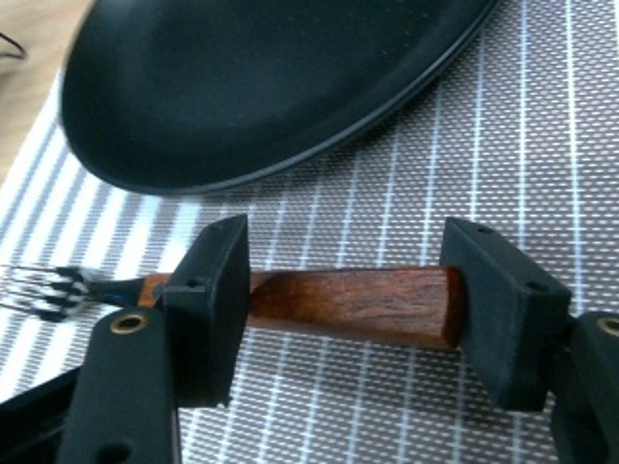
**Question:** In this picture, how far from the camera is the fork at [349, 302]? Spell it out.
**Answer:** Four inches

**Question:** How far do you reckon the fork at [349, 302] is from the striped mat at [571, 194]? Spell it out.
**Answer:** Three inches

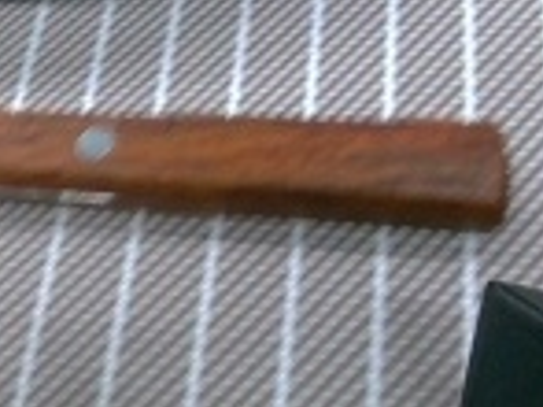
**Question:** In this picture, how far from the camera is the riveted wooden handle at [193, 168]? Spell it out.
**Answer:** Five inches

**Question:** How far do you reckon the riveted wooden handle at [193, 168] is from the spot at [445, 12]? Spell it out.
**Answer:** Two inches

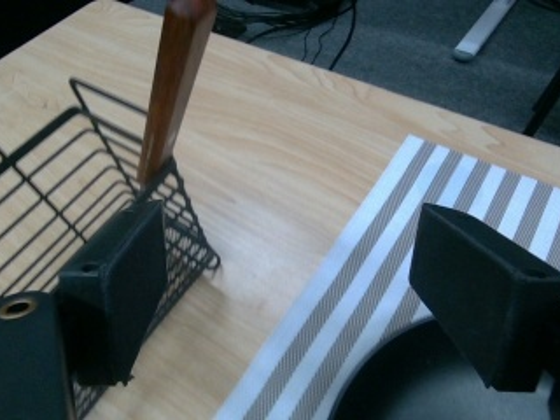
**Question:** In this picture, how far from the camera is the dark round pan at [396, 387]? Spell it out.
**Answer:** Nine inches

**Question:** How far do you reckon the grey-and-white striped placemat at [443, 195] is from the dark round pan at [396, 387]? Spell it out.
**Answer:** Six inches

